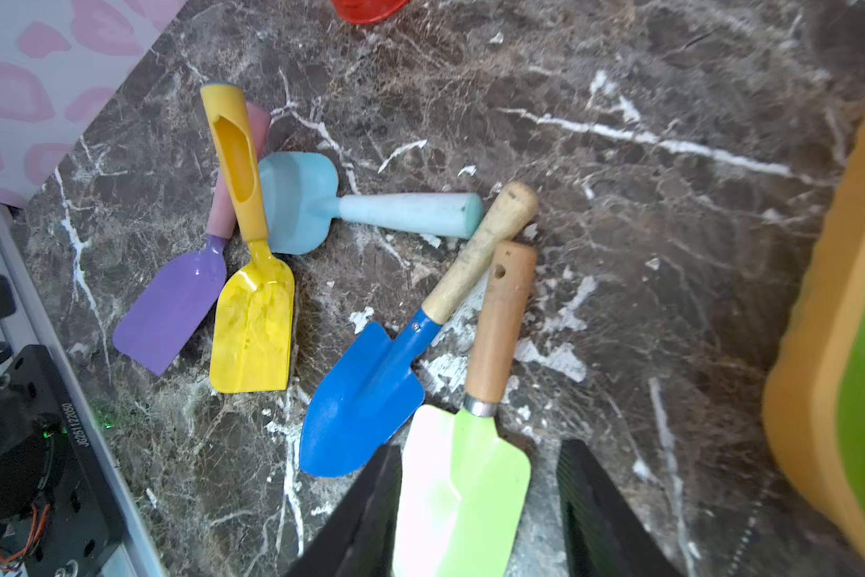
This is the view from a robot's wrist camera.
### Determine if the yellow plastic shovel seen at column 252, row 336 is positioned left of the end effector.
yes

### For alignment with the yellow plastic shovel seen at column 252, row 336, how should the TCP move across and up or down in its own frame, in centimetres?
left by 16.4, down by 7.1

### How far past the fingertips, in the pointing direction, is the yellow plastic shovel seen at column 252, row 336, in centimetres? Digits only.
14.5

